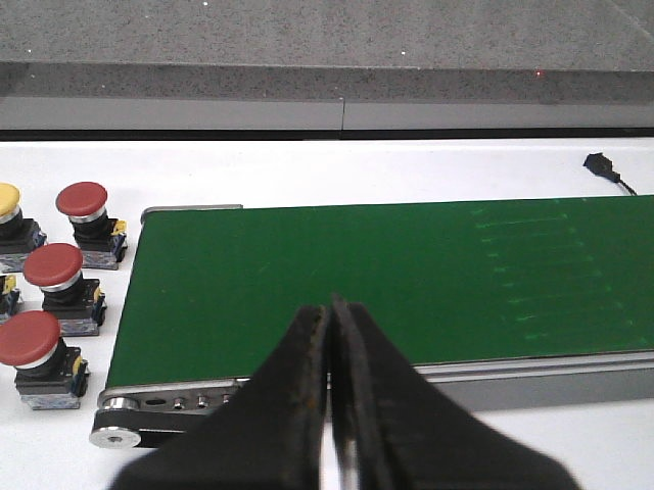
Q: distance camera the white desk at 359,168
(in inches)
Write unknown for anything that's not in the picture.
A: 22.1 in
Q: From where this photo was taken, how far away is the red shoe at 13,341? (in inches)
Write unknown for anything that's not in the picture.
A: unknown
Q: Along the viewing direction, how far away is the surface at 200,412? (in inches)
A: 12.0 in
